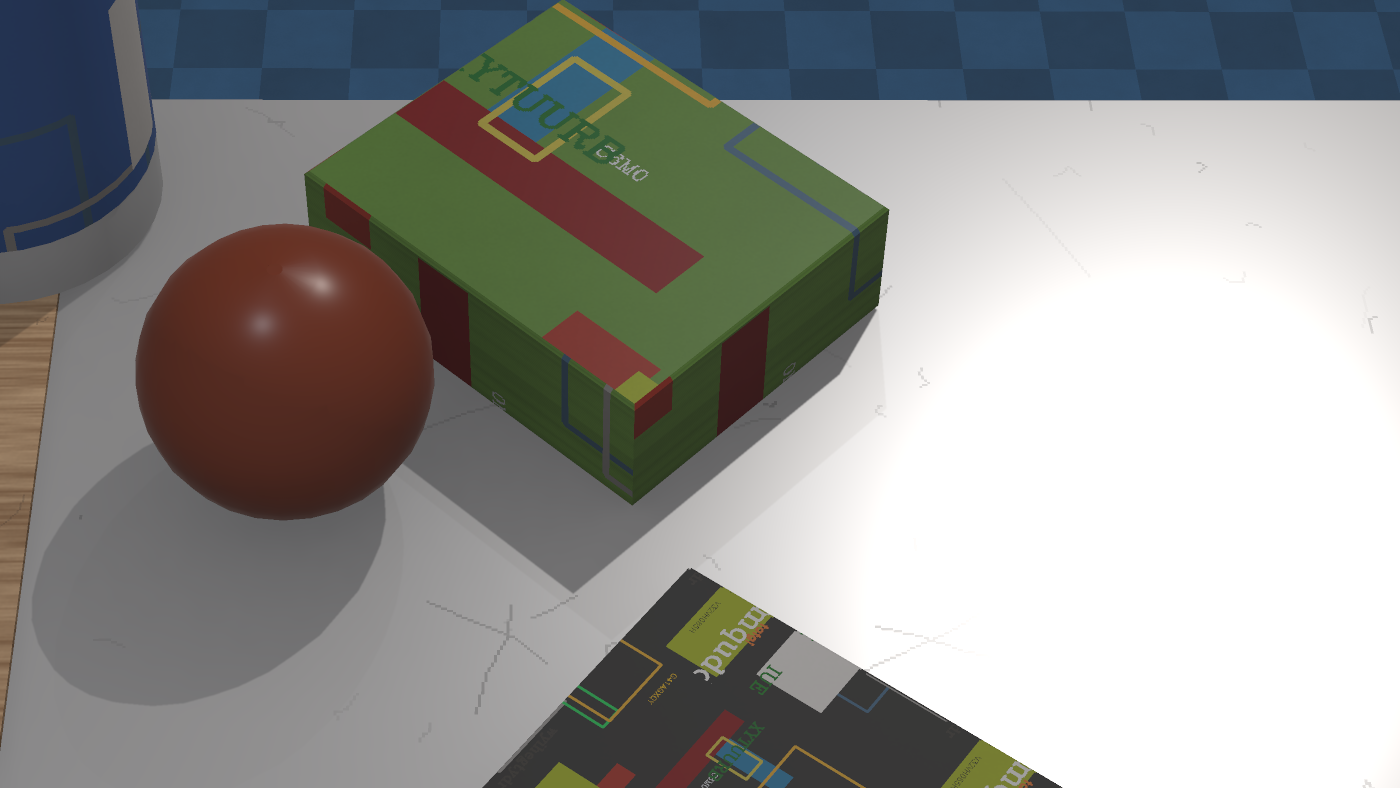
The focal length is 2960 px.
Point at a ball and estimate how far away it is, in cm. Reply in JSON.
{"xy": [284, 372], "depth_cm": 53.8}
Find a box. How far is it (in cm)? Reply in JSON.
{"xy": [605, 244], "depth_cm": 59.0}
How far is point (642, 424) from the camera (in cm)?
56.8
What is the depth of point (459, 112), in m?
0.614
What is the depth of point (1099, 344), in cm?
61.7
